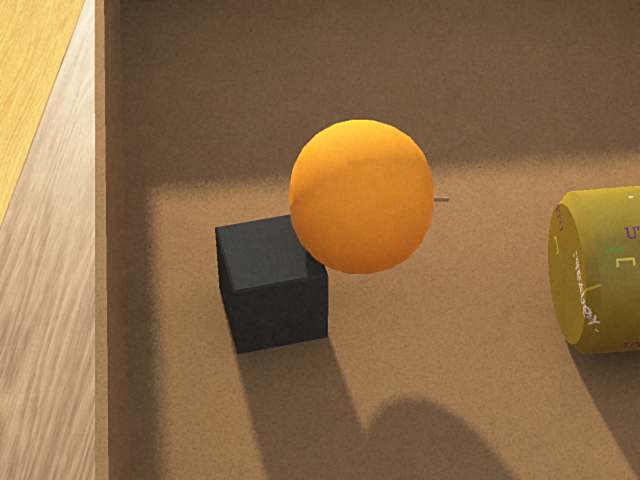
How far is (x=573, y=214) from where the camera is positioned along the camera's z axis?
2.386 ft

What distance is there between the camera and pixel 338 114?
35.92 inches

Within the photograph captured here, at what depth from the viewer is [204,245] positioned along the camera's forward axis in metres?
0.826

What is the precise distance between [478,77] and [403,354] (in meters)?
0.252

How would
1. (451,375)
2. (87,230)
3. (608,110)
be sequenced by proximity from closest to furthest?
(451,375)
(87,230)
(608,110)

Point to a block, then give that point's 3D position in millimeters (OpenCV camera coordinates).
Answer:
(270, 285), at (-26, 24, 734)

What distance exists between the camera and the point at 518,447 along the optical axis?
0.722 meters

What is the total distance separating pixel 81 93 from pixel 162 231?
15.0 cm

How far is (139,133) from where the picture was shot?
89.8cm

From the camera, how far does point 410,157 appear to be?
0.712 meters

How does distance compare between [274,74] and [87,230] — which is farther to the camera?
[274,74]

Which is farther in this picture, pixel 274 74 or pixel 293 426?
pixel 274 74

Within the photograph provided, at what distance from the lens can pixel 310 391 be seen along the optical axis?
29.44 inches

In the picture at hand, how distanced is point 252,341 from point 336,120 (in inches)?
8.05

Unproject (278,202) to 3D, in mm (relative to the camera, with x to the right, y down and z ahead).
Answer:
(-25, -23, 853)

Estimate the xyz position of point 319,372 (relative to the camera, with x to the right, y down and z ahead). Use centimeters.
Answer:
(0.0, 7.2, 75.7)

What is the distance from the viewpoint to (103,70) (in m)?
0.756

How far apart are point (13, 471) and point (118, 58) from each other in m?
0.309
